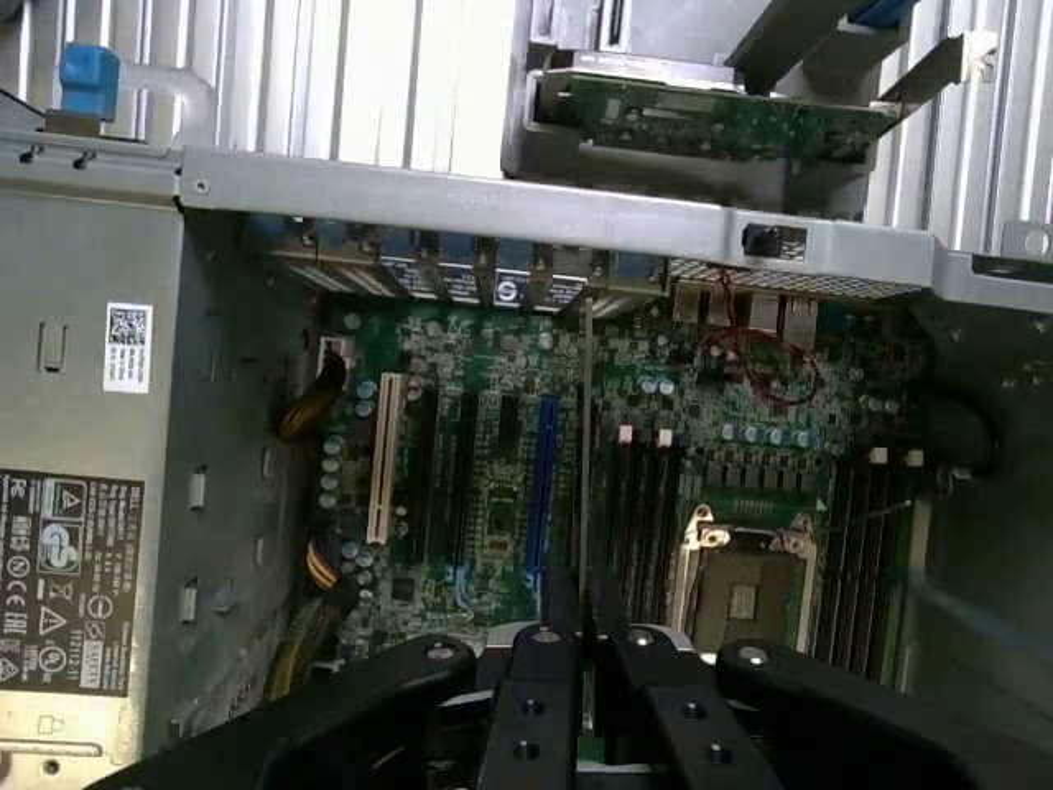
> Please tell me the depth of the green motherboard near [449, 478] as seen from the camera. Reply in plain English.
Depth: 13.5 inches.
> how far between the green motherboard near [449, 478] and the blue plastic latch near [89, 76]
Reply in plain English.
About 8.8 inches.
